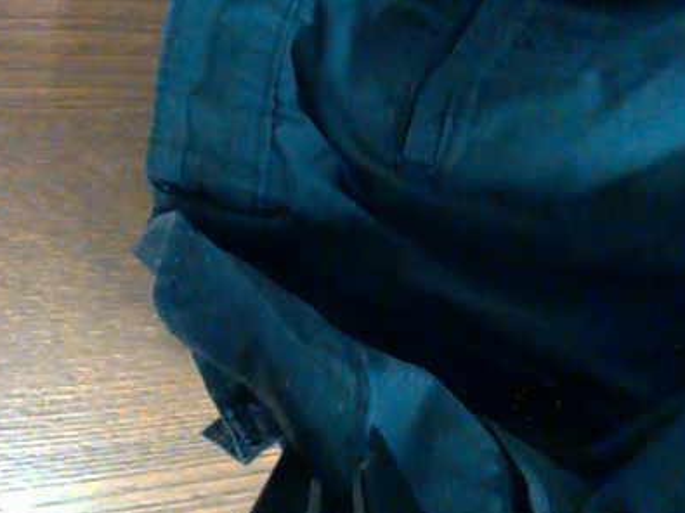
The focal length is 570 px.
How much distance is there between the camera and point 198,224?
0.691ft

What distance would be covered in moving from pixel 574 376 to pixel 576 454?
3.3 centimetres

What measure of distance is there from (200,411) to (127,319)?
4.7 cm

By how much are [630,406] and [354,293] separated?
131mm

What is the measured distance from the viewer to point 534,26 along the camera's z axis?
0.223 metres

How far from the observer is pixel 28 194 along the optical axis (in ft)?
0.663

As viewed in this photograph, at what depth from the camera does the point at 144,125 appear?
20.5cm

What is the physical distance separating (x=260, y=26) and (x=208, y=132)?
43 millimetres

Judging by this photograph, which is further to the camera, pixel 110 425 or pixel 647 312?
pixel 647 312

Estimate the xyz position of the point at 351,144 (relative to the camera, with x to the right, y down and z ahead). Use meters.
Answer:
(0.003, -0.043, 0.218)

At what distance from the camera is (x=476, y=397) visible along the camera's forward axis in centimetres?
24.0

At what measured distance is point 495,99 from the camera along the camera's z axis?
0.726 feet

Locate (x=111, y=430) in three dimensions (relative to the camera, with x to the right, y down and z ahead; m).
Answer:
(-0.091, 0.069, 0.222)

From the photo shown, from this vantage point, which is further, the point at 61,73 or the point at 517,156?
the point at 517,156

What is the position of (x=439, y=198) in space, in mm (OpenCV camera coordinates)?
(39, -23, 224)

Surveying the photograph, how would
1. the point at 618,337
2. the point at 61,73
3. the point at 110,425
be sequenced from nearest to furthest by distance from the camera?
the point at 61,73
the point at 110,425
the point at 618,337

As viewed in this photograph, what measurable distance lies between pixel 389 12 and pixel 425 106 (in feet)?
0.125

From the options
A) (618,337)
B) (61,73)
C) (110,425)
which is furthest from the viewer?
(618,337)

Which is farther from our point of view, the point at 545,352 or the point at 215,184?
the point at 545,352

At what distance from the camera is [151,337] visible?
0.716ft

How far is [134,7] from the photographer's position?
198mm

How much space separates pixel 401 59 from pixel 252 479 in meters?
0.181

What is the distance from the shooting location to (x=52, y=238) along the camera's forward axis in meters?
0.206
